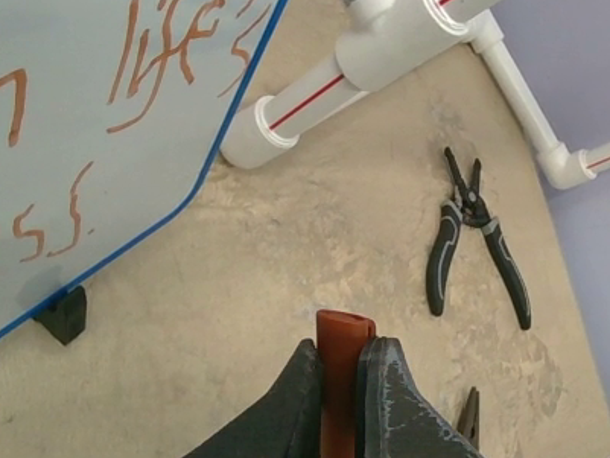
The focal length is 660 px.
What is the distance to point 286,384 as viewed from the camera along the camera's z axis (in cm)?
11.2

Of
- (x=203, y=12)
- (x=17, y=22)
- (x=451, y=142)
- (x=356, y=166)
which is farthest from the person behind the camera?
(x=451, y=142)

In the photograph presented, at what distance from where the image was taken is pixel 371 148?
0.517 metres

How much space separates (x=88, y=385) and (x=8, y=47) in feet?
0.669

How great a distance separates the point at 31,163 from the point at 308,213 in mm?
256

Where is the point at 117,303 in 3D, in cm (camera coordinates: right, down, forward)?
(-9.5, 3.8, 34.9)

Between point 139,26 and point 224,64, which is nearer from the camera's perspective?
point 139,26

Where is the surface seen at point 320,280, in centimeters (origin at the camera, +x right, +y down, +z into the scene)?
(1.1, 3.5, 43.9)

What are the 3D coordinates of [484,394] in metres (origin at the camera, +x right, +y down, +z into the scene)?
(0.144, 0.133, 0.508)

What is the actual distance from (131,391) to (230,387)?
0.057 meters

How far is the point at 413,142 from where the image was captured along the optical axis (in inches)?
21.85

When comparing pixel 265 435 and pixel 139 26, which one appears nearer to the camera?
pixel 265 435

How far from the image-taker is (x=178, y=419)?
349 millimetres

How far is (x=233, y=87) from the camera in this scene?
0.296 metres

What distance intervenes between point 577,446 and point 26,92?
0.553 meters

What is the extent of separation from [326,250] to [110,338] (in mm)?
163

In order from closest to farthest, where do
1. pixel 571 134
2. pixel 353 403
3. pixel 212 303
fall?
pixel 353 403, pixel 212 303, pixel 571 134

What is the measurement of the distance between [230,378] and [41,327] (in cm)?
10.3

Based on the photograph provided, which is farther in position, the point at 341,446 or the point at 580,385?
the point at 580,385

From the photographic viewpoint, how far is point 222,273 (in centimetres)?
39.4

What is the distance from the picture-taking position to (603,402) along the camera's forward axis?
0.618 m

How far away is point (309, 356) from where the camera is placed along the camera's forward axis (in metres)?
0.129

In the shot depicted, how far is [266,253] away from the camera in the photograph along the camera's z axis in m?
0.420
